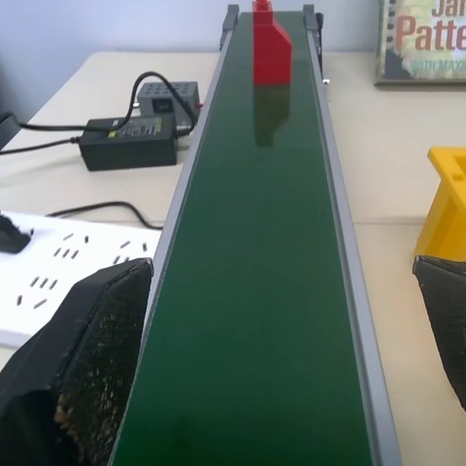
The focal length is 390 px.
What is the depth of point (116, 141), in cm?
37.0
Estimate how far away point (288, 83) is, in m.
0.339
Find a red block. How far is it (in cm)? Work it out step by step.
Pixel: (271, 41)
Endpoints: (254, 42), (291, 42)
Span in pixels = 291 - 254 = 37 px
True span ≈ 3.1 cm
Distance = focal length × true span / span in pixels = 390 × 3.1 / 37 = 32.7 cm
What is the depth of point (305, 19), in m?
0.505
